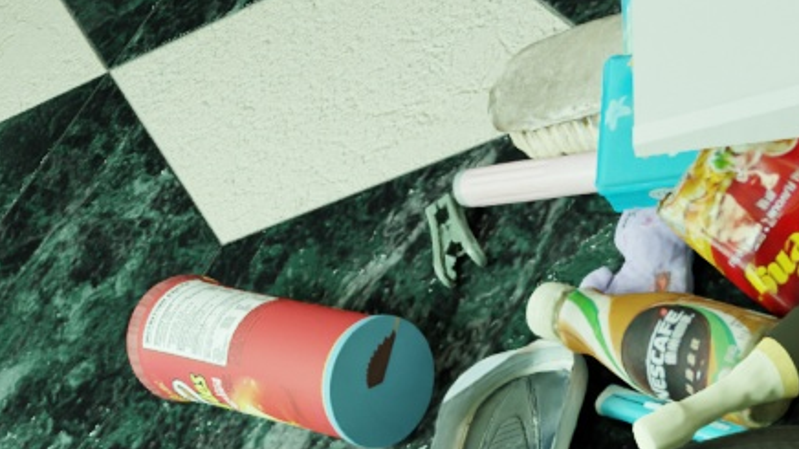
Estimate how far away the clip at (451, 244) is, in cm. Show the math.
Edges: (448, 192), (483, 266)
Actual size across the line of sight: about 5.4 cm
Apparent size = sqrt((483 - 448)^2 + (266 - 192)^2) = 82 px
Focal length: about 1680 px
Depth = focal length * actual size / apparent size = 1680 * 5.4 / 82 = 110.6 cm
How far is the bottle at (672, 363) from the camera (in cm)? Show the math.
Edges: (528, 301), (787, 409)
Actual size across the line of sight: about 15.2 cm
Apparent size = sqrt((787 - 528)^2 + (409 - 301)^2) = 281 px
Depth = focal length * actual size / apparent size = 1680 * 15.2 / 281 = 90.9 cm
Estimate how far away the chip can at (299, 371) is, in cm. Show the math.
Edges: (127, 323), (432, 396)
Actual size across the line of sight: about 20.0 cm
Apparent size = sqrt((432 - 127)^2 + (396 - 323)^2) = 314 px
Depth = focal length * actual size / apparent size = 1680 * 20.0 / 314 = 107.0 cm
